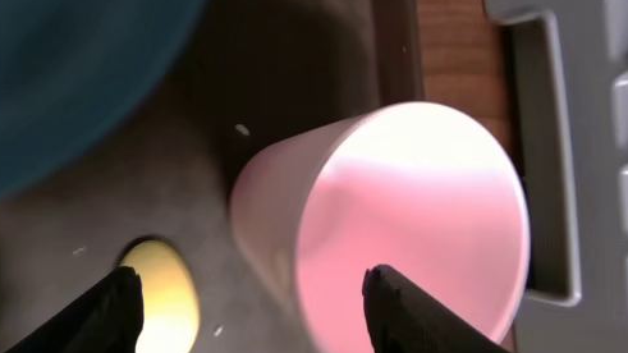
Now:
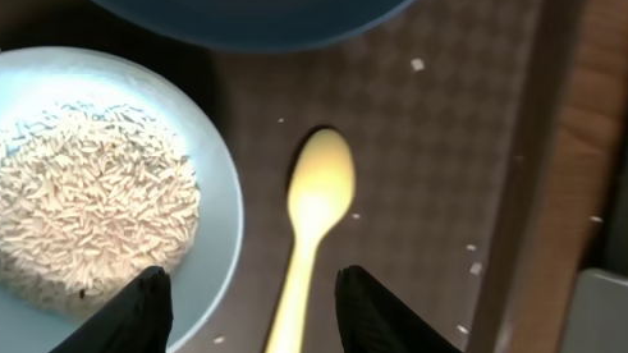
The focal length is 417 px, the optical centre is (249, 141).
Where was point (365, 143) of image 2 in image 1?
[201, 238]
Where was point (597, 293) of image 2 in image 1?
[536, 319]
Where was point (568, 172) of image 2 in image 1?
hidden
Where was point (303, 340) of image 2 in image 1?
out of view
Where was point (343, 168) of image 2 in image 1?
[175, 280]
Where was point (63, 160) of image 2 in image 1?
out of view
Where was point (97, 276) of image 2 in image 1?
out of view
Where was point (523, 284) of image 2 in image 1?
hidden
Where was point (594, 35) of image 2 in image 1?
[446, 36]
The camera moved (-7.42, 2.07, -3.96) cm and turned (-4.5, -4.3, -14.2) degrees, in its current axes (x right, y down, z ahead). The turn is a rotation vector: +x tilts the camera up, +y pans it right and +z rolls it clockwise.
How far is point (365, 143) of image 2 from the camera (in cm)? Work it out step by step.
Same point in image 1: (201, 238)
Lens distortion: small
Without the rotation = (201, 238) rotated by (4.5, 4.3, 14.2) degrees = (215, 193)
Parallax in x = 215 - 365 = -150 px
Pixels from centre = 215 - 249 = -34 px
Depth = (focal length * move right - pixels from centre * move ahead) / parallax = (417 * (-7.42) - (-34) * (-3.96)) / (-150) = (-3094.14 - 134.64) / (-150) = -3228.78 / (-150) = 21.5 cm
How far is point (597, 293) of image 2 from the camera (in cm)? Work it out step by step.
Same point in image 1: (536, 319)
Lens distortion: small
Without the rotation = (536, 319) rotated by (4.5, 4.3, 14.2) degrees = (522, 358)
Parallax in x = 522 - 597 = -75 px
Pixels from centre = 522 - 249 = 273 px
Depth = (focal length * move right - pixels from centre * move ahead) / parallax = (417 * (-7.42) - 273 * (-3.96)) / (-75) = (-3094.14 - (-1081.08)) / (-75) = -2013.06 / (-75) = 26.8 cm
